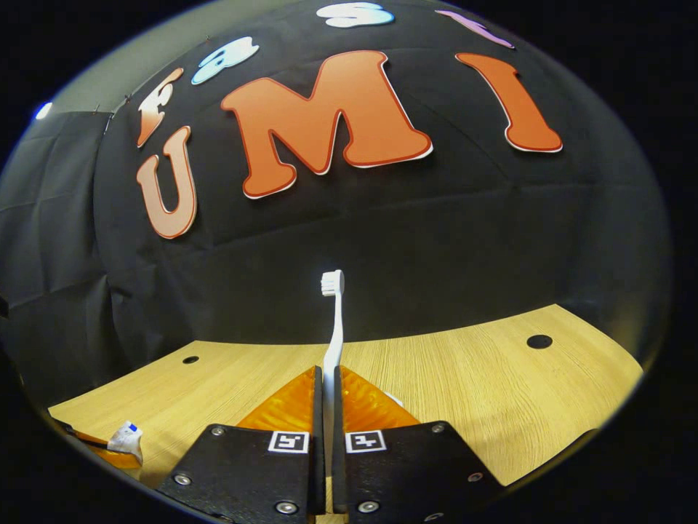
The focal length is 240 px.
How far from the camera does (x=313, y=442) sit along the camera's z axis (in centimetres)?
6.4

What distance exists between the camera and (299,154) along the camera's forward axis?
38.1 cm

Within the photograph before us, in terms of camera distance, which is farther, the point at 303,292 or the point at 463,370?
the point at 303,292

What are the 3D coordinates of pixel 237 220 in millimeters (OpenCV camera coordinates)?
(-241, -104, 460)

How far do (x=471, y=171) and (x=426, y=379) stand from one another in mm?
408

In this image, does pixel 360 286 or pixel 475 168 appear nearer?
pixel 475 168

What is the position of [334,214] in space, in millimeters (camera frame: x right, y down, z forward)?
(-26, -100, 422)

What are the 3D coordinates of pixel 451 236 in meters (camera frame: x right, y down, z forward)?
(0.189, -0.054, 0.397)

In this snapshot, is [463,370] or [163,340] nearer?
[463,370]

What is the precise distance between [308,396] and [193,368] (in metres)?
0.591

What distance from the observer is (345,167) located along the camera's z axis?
382mm

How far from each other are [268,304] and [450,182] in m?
0.498

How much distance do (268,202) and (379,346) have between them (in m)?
0.423

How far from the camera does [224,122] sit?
14.50 inches

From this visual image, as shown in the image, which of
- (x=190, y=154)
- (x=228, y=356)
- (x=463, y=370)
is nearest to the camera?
(x=463, y=370)

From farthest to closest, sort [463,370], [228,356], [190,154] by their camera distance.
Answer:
[228,356], [190,154], [463,370]

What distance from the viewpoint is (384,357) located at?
442mm

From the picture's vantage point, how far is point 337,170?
0.386m

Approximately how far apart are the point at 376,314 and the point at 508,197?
38.6 centimetres

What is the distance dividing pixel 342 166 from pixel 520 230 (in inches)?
14.38

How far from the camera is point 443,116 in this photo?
0.307 metres

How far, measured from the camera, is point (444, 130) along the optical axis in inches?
12.55

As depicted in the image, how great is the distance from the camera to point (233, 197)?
1.441ft
